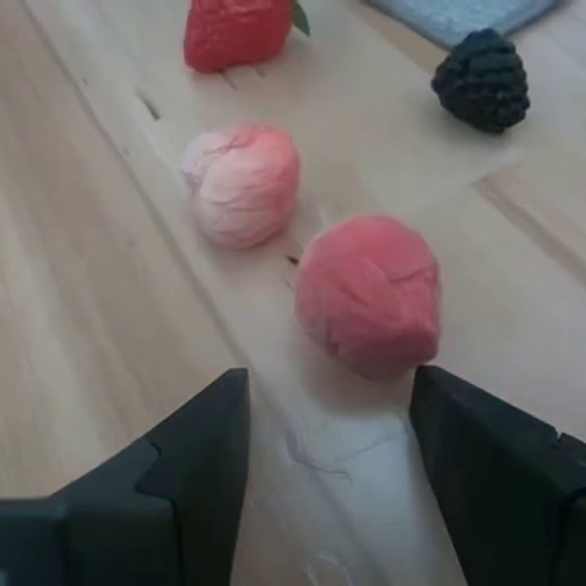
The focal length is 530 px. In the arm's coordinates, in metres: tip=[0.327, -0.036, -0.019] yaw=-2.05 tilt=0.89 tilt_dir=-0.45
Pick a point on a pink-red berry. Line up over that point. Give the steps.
Pink-red berry: pixel (368, 295)
Spot straight below the gripper: (332, 395)
Offset right in the picture ~ 0.006 m
Offset up in the picture ~ 0.010 m
Picture right, in the arm's axes = (cos(yaw), sin(yaw)) = (cos(-2.05), sin(-2.05)) = (-0.461, -0.887)
Picture up, in the arm's axes = (-sin(yaw), cos(yaw)) = (0.887, -0.461)
Move = offset right * picture right + offset up * picture up = 0.006 * (-0.461, -0.887) + 0.010 * (0.887, -0.461) = (0.006, -0.010) m
Target = tip + move = (0.327, -0.036) + (0.006, -0.010) = (0.333, -0.046) m
Length of the move = sqrt(0.006**2 + (-0.010)**2) = 0.012 m
Lined up already (within 0.02 m)? 0.012 < 0.02, so yes
